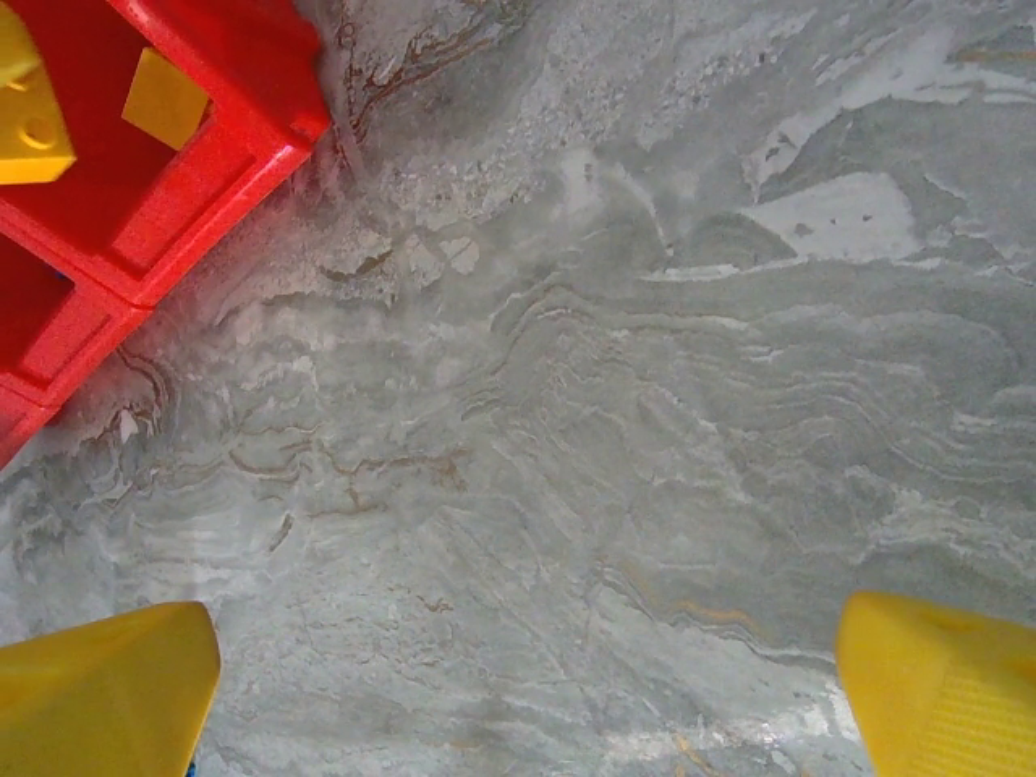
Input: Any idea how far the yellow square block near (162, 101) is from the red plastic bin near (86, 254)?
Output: 2.8 in
